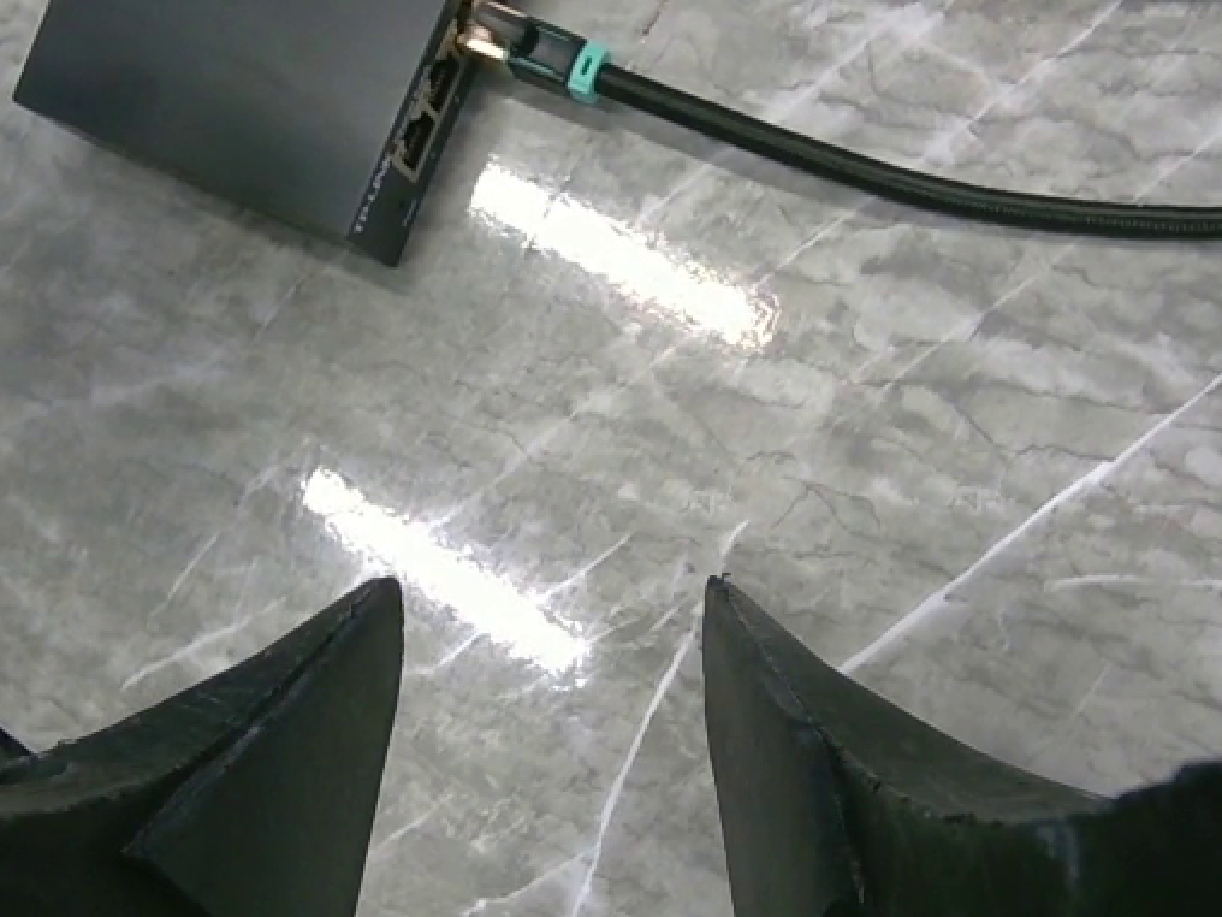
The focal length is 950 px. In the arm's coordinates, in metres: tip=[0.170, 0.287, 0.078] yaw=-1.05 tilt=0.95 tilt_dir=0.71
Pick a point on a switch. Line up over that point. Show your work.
Switch: at (253, 42)
Going straight down, the gripper lands at: (637, 588)
Gap right in the picture: about -0.083 m
Gap up in the picture: about 0.123 m
Picture right, in the arm's axes = (cos(yaw), sin(yaw)) = (cos(-1.05), sin(-1.05)) = (0.498, -0.867)
Picture up, in the arm's axes = (-sin(yaw), cos(yaw)) = (0.867, 0.498)
Move = gap right * picture right + gap up * picture up = -0.083 * (0.498, -0.867) + 0.123 * (0.867, 0.498) = (0.065, 0.133) m
Goal = tip + move = (0.170, 0.287) + (0.065, 0.133) = (0.235, 0.420) m
Distance to move = sqrt(0.065^2 + 0.133^2) = 0.148 m
Lined up to begin with (within 0.02 m)? 0.148 >= 0.02, so no
